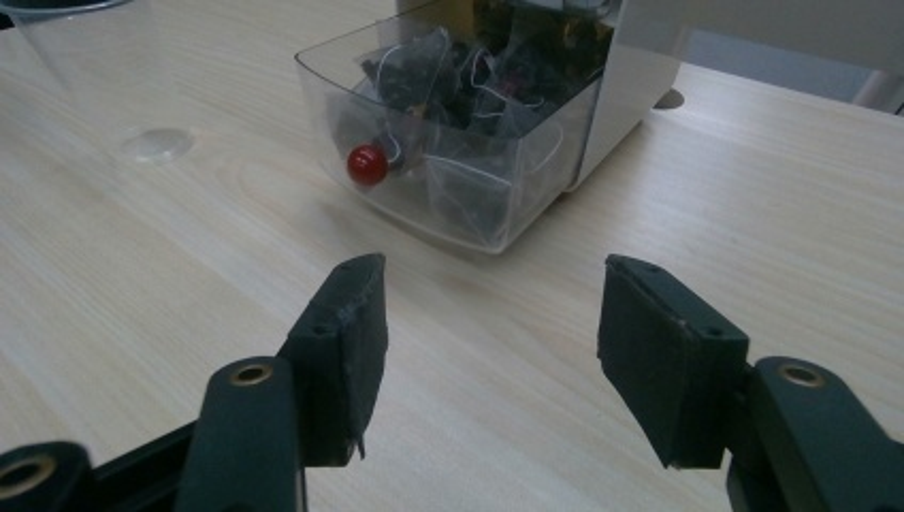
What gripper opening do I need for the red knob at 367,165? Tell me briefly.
The red knob at 367,165 is approximately 1.6 cm in width.
